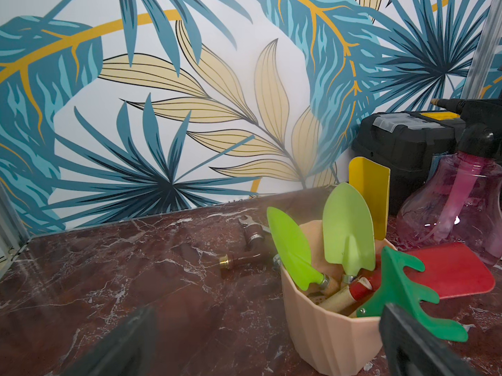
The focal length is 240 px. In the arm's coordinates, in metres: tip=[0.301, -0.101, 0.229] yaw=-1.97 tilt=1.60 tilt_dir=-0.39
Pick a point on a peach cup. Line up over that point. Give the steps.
Peach cup: pixel (328, 335)
Going straight down, the gripper lands: below the image
Error right in the image ≈ 0.061 m
Error up in the image ≈ 0.077 m
Image right, in the arm's axes = (cos(yaw), sin(yaw)) = (cos(-1.97), sin(-1.97)) = (-0.389, -0.921)
Image up, in the arm's axes = (-sin(yaw), cos(yaw)) = (0.921, -0.389)
Move = error right × image right + error up × image up = 0.061 × (-0.389, -0.921) + 0.077 × (0.921, -0.389) = (0.047, -0.086) m
New position = tip + move = (0.301, -0.101) + (0.047, -0.086) = (0.348, -0.187) m
Length of the move = √(0.047² + (-0.086)²) = 0.098 m
Lined up to begin with (within 0.02 m)? 0.098 ≥ 0.02, so no
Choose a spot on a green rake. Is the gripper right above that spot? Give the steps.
Green rake: pixel (404, 292)
Going straight down, the gripper lands: below the image
Error right in the image ≈ 0.113 m
Error up in the image ≈ 0.072 m
Image right, in the arm's axes = (cos(yaw), sin(yaw)) = (cos(-1.97), sin(-1.97)) = (-0.389, -0.921)
Image up, in the arm's axes = (-sin(yaw), cos(yaw)) = (0.921, -0.389)
Move = error right × image right + error up × image up = 0.113 × (-0.389, -0.921) + 0.072 × (0.921, -0.389) = (0.022, -0.132) m
New position = tip + move = (0.301, -0.101) + (0.022, -0.132) = (0.323, -0.233) m
Length of the move = √(0.022² + (-0.132)²) = 0.134 m
Lined up (within 0.02 m)? 0.134 ≥ 0.02, so no
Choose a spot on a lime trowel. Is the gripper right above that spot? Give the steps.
Lime trowel: pixel (347, 227)
Going straight down, the gripper lands: below the image
Error right in the image ≈ 0.105 m
Error up in the image ≈ 0.182 m
Image right, in the arm's axes = (cos(yaw), sin(yaw)) = (cos(-1.97), sin(-1.97)) = (-0.389, -0.921)
Image up, in the arm's axes = (-sin(yaw), cos(yaw)) = (0.921, -0.389)
Move = error right × image right + error up × image up = 0.105 × (-0.389, -0.921) + 0.182 × (0.921, -0.389) = (0.127, -0.168) m
New position = tip + move = (0.301, -0.101) + (0.127, -0.168) = (0.428, -0.269) m
Length of the move = √(0.127² + (-0.168)²) = 0.211 m
Lined up (within 0.02 m)? 0.211 ≥ 0.02, so no
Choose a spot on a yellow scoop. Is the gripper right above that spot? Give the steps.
Yellow scoop: pixel (369, 186)
Going straight down, the gripper lands: below the image
Error right in the image ≈ 0.123 m
Error up in the image ≈ 0.187 m
Image right, in the arm's axes = (cos(yaw), sin(yaw)) = (cos(-1.97), sin(-1.97)) = (-0.389, -0.921)
Image up, in the arm's axes = (-sin(yaw), cos(yaw)) = (0.921, -0.389)
Move = error right × image right + error up × image up = 0.123 × (-0.389, -0.921) + 0.187 × (0.921, -0.389) = (0.124, -0.186) m
New position = tip + move = (0.301, -0.101) + (0.124, -0.186) = (0.425, -0.287) m
Length of the move = √(0.124² + (-0.186)²) = 0.224 m
Lined up (within 0.02 m)? 0.224 ≥ 0.02, so no
